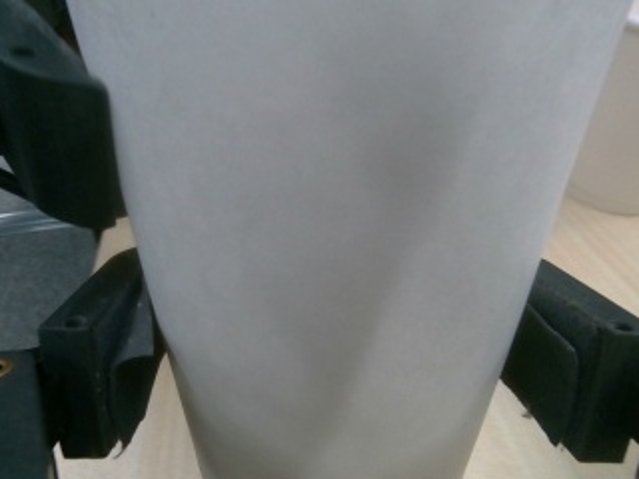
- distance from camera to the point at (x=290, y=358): 6.0 cm.
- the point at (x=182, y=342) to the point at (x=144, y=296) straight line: 1.5 cm.
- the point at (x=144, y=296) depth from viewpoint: 7.6 cm.
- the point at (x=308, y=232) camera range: 4.9 cm.
